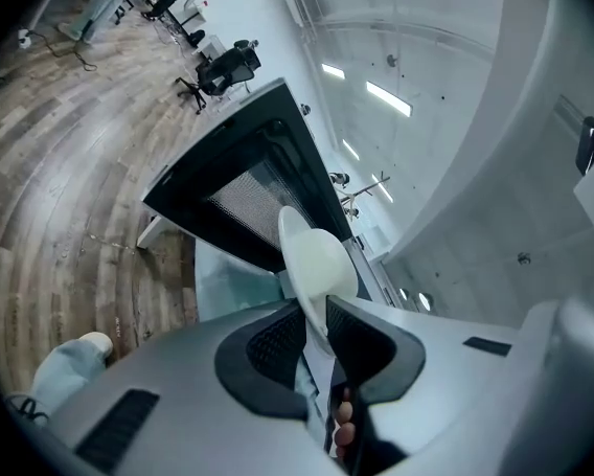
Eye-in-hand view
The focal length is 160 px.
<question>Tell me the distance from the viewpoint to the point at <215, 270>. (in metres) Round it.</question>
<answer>About 0.32 m.</answer>
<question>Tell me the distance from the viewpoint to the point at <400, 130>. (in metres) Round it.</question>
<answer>About 2.60 m.</answer>
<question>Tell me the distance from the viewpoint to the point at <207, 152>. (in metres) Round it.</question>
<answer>About 0.16 m.</answer>
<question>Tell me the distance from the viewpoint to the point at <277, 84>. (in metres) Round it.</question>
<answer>About 0.12 m.</answer>
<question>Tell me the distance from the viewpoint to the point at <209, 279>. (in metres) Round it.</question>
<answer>About 0.32 m.</answer>
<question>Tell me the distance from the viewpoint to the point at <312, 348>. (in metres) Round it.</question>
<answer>About 0.36 m.</answer>
